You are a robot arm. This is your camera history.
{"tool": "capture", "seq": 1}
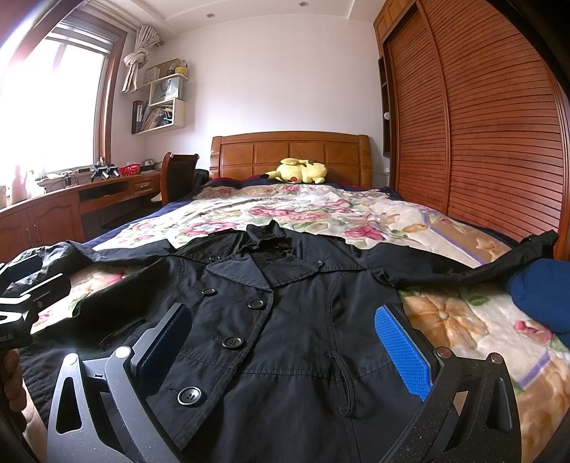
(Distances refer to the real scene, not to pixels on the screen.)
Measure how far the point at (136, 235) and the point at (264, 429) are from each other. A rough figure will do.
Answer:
About 0.8 metres.
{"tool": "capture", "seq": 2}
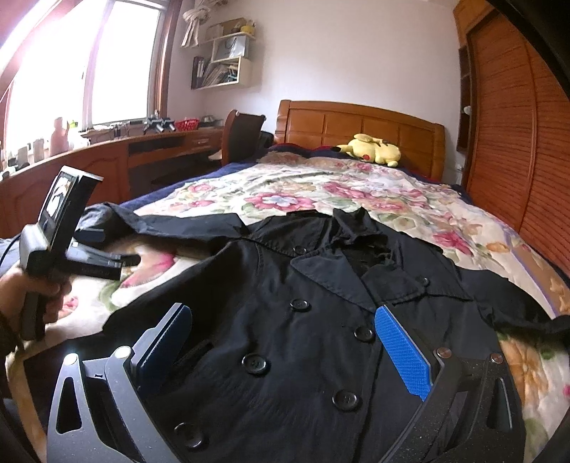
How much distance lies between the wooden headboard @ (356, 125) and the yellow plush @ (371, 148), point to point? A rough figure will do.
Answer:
About 0.3 metres.
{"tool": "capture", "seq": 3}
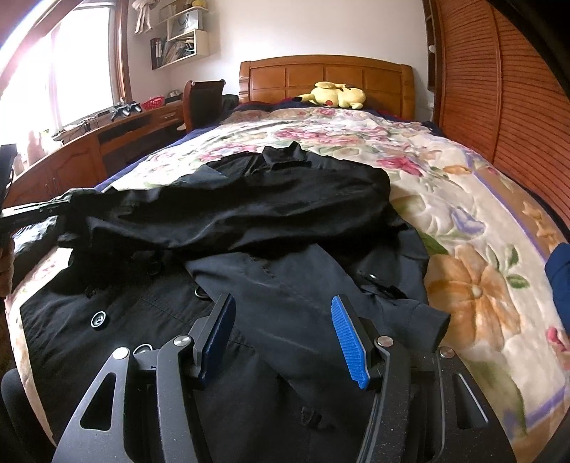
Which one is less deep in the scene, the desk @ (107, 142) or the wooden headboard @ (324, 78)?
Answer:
The desk.
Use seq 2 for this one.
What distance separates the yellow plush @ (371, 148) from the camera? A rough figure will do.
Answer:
About 1.3 metres.
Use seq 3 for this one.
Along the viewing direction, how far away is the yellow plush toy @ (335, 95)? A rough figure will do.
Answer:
About 1.2 metres.
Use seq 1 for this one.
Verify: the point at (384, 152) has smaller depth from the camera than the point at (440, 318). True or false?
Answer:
False.
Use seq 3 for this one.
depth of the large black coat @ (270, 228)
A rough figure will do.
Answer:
About 0.2 metres.
